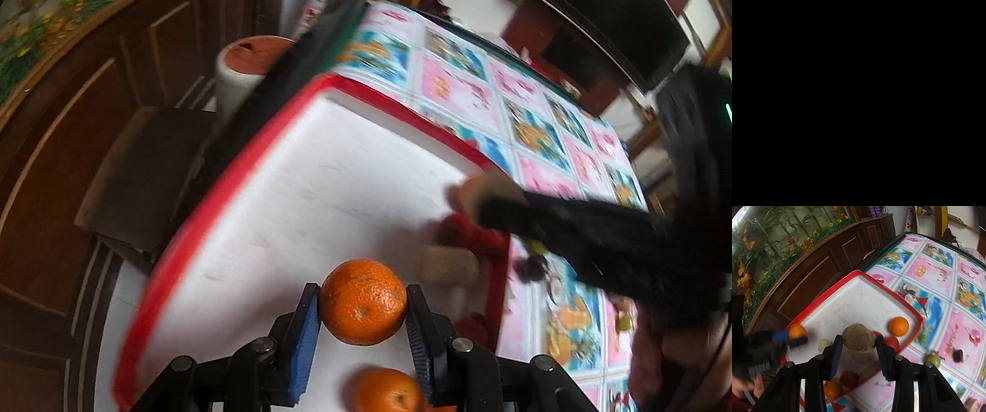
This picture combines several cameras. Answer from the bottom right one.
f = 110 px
depth reading for the tray near [859, 295]: 10 inches
the brown rough fruit near [858, 337] distance from the patterned tablecloth near [945, 284]: 10 inches
how much farther the patterned tablecloth near [945, 284] is than the brown rough fruit near [858, 337]: 4 inches
the spot at pixel [844, 357] vs the dark wooden cabinet near [826, 256] nearer camera: the spot at pixel [844, 357]
